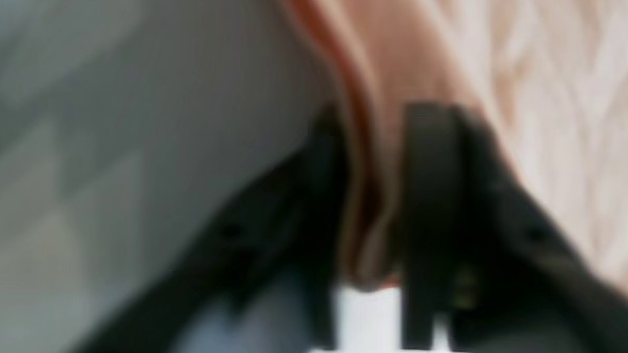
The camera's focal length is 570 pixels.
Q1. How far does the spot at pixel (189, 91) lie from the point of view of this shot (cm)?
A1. Maybe 11.3 centimetres.

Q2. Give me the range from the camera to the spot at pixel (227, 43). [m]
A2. The depth is 0.116 metres.

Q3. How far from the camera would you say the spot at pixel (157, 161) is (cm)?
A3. It's about 10.9 centimetres away.

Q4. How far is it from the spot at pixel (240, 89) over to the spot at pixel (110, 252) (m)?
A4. roughly 0.039 metres

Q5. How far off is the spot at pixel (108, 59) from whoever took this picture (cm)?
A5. The camera is 10.5 centimetres from the spot at pixel (108, 59).

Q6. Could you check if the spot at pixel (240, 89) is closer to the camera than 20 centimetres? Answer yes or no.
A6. yes

